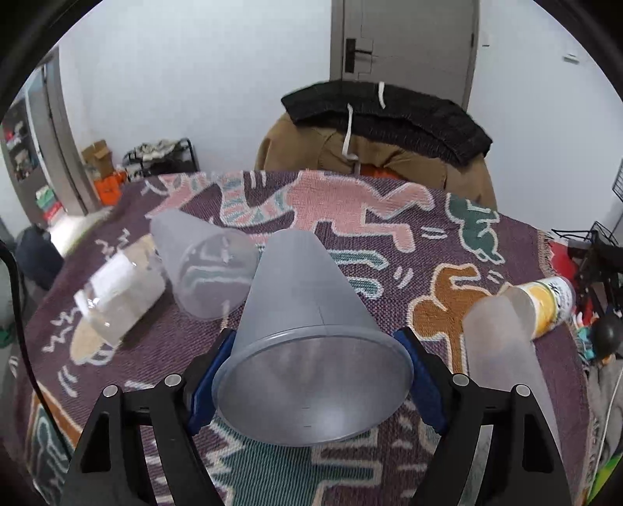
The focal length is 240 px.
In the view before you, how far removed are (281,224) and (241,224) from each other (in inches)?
2.22

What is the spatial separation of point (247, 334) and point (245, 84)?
1665 mm

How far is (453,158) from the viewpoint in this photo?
15.17 inches

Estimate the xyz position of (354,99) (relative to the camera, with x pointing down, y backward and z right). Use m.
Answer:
(-0.382, -0.444, 0.091)

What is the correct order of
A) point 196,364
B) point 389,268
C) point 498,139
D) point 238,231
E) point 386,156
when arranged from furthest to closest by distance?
1. point 498,139
2. point 386,156
3. point 389,268
4. point 238,231
5. point 196,364

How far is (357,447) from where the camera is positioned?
0.470 feet

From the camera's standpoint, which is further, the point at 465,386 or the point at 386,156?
the point at 386,156

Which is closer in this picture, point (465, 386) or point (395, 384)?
point (465, 386)

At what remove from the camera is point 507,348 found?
0.136 meters

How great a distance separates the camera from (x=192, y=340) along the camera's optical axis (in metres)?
0.201

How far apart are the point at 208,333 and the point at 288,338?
16.8cm

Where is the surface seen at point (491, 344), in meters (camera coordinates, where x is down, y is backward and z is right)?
(0.063, -0.151, 0.145)

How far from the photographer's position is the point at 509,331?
146mm

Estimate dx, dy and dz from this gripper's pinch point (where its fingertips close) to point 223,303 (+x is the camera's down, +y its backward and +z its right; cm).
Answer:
(-0.2, -8.7, -8.9)

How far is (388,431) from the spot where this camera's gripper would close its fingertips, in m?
0.111

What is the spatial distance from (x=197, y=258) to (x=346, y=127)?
1.499ft

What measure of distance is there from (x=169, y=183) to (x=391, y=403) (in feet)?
1.453

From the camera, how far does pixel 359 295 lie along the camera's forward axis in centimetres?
23.9

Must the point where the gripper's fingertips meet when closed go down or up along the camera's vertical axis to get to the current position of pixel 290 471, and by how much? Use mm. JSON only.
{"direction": "down", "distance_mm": 115}

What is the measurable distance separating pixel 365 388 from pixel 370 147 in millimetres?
517

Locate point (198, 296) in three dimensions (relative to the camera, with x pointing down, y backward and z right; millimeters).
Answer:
(25, -187, -99)

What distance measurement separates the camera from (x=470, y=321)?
0.611 ft

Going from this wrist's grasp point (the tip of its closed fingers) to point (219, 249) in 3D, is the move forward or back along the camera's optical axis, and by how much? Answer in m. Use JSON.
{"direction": "forward", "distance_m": 0.055}

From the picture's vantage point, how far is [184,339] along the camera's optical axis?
20.2 centimetres

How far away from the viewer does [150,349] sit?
0.190 metres

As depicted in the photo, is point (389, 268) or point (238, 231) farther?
point (389, 268)

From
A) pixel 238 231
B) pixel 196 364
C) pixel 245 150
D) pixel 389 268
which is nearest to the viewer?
pixel 196 364
